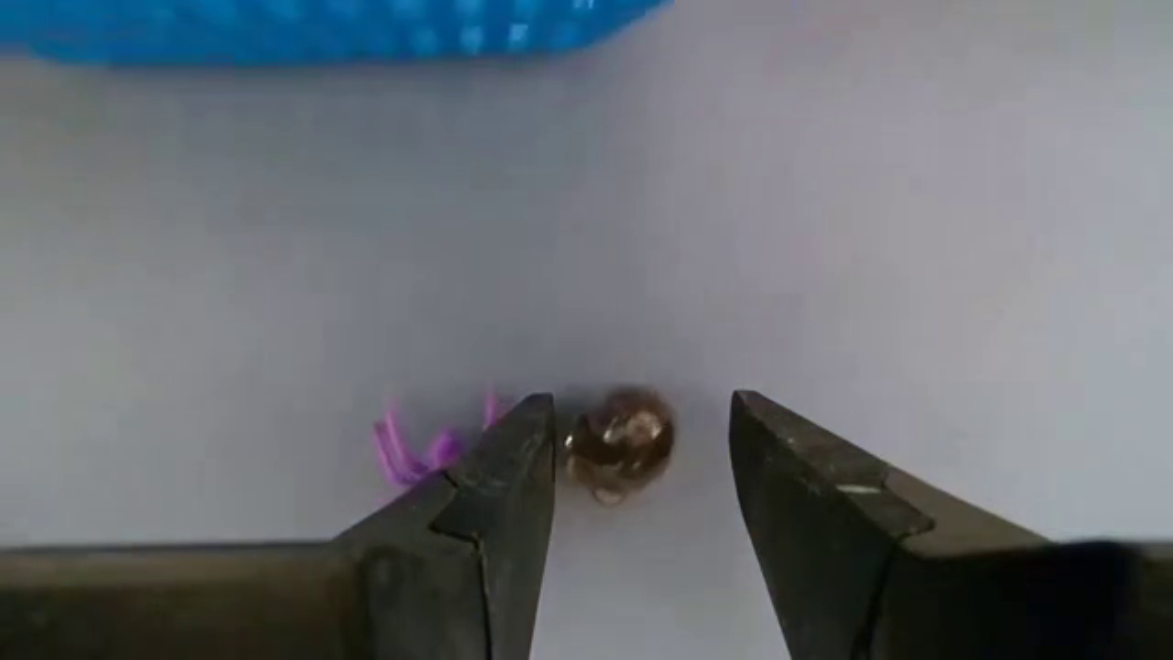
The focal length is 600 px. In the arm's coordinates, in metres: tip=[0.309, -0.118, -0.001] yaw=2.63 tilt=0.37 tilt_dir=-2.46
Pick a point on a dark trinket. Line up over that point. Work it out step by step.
Dark trinket: at (620, 440)
Where the gripper would land: (640, 431)
Gap right in the image: about -0.005 m
Gap up in the image: about -0.001 m
Image right, in the arm's axes = (cos(yaw), sin(yaw)) = (cos(2.63), sin(2.63)) = (-0.872, 0.490)
Image up, in the arm's axes = (-sin(yaw), cos(yaw)) = (-0.490, -0.872)
Move = gap right * image right + gap up * image up = -0.005 * (-0.872, 0.490) + (-0.001) * (-0.490, -0.872) = (0.005, -0.002) m
Goal = tip + move = (0.309, -0.118) + (0.005, -0.002) = (0.314, -0.120) m
Distance to move = sqrt(0.005^2 + (-0.002)^2) = 0.005 m
Lined up already (within 0.02 m)? 0.005 < 0.02, so yes
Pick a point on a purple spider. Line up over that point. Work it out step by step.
Purple spider: at (440, 446)
Where the gripper would land: (640, 431)
Gap right in the image: about -0.036 m
Gap up in the image: about -0.003 m
Image right, in the arm's axes = (cos(yaw), sin(yaw)) = (cos(2.63), sin(2.63)) = (-0.872, 0.490)
Image up, in the arm's axes = (-sin(yaw), cos(yaw)) = (-0.490, -0.872)
Move = gap right * image right + gap up * image up = -0.036 * (-0.872, 0.490) + (-0.003) * (-0.490, -0.872) = (0.033, -0.015) m
Goal = tip + move = (0.309, -0.118) + (0.033, -0.015) = (0.342, -0.133) m
Distance to move = sqrt(0.033^2 + (-0.015)^2) = 0.036 m
Lined up already (within 0.02 m)? 0.036 >= 0.02, so no
